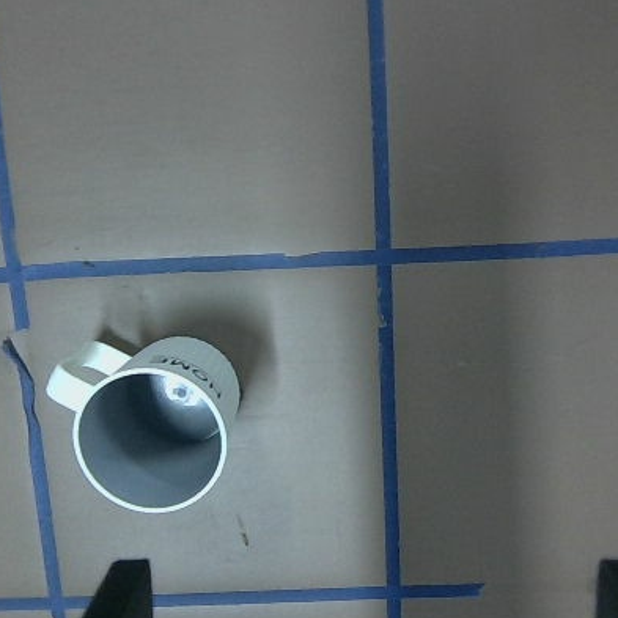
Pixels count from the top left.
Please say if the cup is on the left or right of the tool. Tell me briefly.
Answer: Looks like left.
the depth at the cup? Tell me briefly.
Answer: 0.491 m from the camera.
